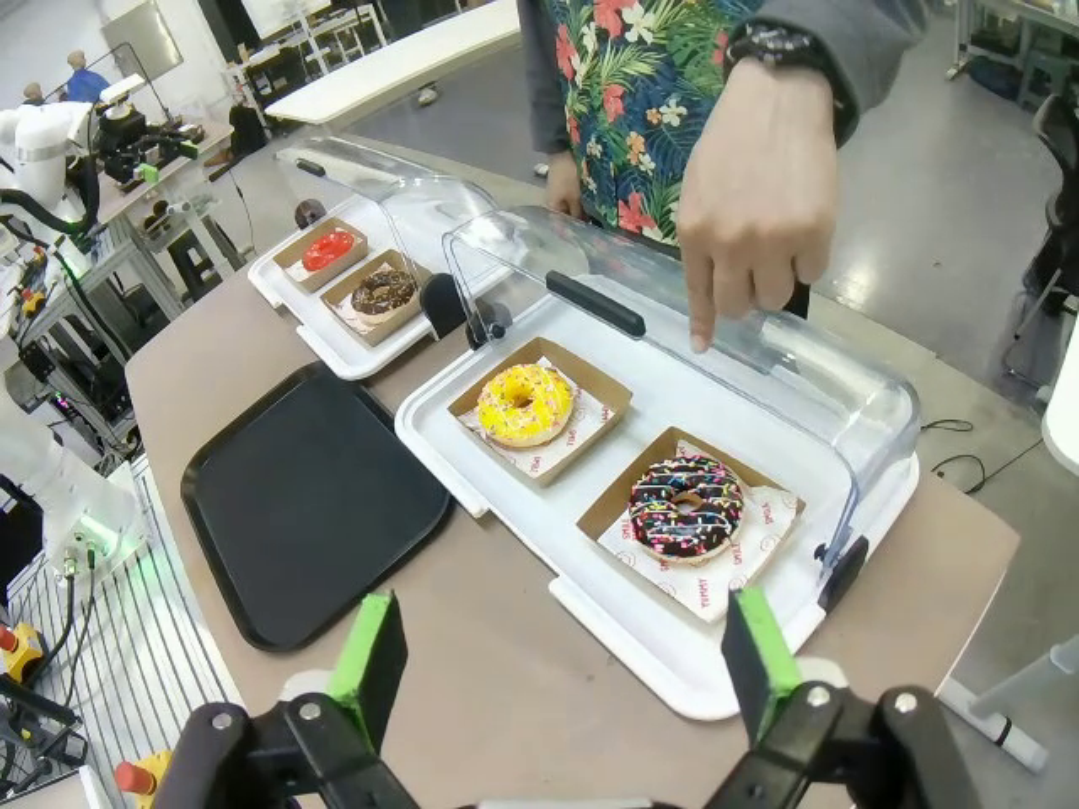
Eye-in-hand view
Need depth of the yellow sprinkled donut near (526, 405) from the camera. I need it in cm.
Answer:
58.1 cm
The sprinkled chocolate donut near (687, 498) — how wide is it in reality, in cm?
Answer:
8.8 cm
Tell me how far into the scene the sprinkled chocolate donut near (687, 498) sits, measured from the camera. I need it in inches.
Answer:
18.5 in
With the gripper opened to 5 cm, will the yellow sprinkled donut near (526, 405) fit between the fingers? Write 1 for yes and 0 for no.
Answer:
0
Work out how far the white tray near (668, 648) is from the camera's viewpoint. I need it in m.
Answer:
0.415 m
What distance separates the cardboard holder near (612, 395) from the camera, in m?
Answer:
0.552 m
